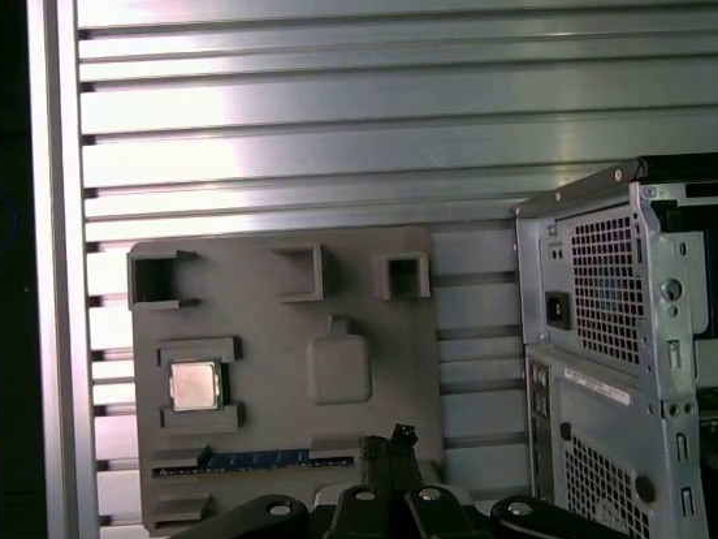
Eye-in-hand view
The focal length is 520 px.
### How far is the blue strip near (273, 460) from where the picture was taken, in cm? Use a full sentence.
The distance from the camera to the blue strip near (273, 460) is 35.6 cm.

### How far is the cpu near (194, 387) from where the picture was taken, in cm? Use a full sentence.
The distance from the camera to the cpu near (194, 387) is 35.8 cm.

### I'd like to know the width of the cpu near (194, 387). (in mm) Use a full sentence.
The span of the cpu near (194, 387) from edge to edge is 35 mm.

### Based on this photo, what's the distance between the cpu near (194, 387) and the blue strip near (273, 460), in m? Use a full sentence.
Measured in 3D, the distance from the cpu near (194, 387) to the blue strip near (273, 460) is 0.075 m.

